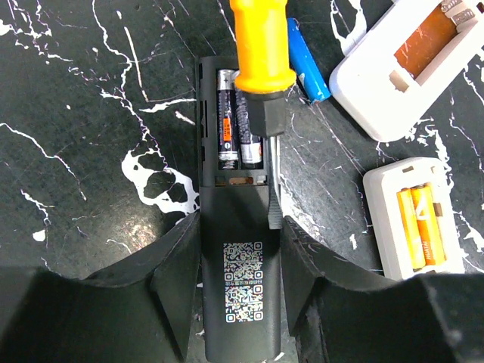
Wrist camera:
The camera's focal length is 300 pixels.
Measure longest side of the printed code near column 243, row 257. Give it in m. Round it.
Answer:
0.04 m
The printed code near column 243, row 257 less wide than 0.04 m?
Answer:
Yes
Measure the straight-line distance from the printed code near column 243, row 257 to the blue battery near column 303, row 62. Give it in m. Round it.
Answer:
0.10 m
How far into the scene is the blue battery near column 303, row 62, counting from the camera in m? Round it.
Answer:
0.14 m
